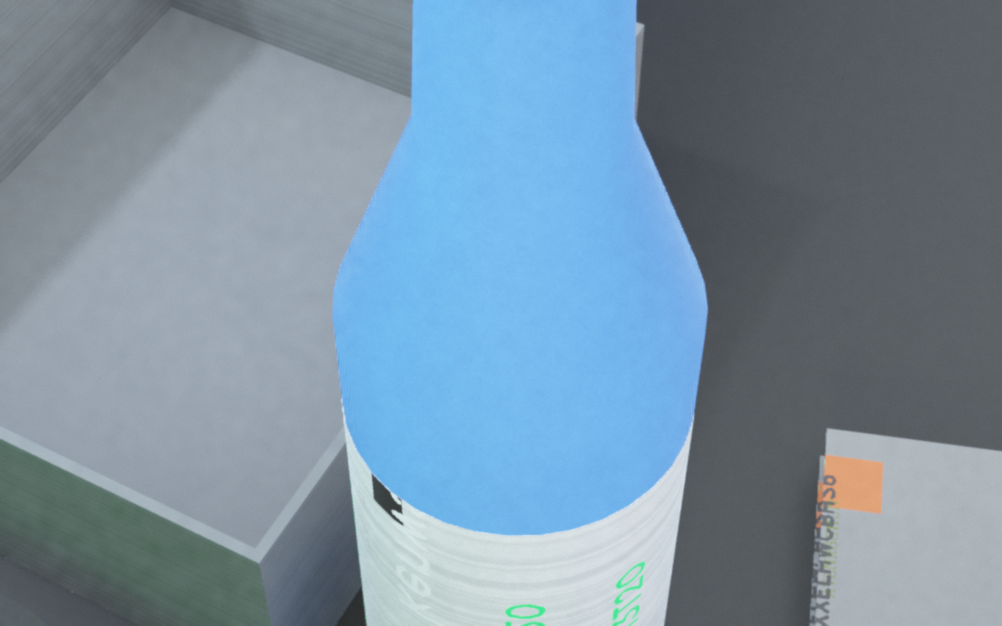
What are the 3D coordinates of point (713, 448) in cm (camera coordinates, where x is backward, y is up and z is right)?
(-43.9, -3.3, 5.2)

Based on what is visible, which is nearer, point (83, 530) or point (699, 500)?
point (83, 530)

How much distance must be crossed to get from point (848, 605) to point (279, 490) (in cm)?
13.4

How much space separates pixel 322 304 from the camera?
464 mm

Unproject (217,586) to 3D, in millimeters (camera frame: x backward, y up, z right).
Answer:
(-371, -56, -58)

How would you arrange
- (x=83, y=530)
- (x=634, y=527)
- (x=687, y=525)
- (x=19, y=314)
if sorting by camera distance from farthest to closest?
(x=19, y=314) > (x=687, y=525) > (x=83, y=530) > (x=634, y=527)

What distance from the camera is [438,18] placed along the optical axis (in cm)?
23.1

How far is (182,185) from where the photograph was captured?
490mm

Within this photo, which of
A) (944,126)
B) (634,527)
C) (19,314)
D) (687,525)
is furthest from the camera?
(944,126)

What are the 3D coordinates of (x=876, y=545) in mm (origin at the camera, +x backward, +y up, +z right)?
(-408, -52, 85)

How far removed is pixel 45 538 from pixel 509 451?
0.544 ft

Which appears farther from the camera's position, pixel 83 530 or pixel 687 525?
pixel 687 525

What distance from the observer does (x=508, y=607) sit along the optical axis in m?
0.306

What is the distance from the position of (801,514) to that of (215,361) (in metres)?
0.149

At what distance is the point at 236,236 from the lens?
1.570 feet

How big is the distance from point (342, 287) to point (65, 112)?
0.247 metres

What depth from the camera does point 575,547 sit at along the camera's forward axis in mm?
294

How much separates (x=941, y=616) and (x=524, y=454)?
16.2 centimetres

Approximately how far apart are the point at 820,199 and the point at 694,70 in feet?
0.194

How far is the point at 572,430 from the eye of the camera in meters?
0.270

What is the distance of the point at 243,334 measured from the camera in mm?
458

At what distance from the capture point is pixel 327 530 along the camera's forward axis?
1.250ft
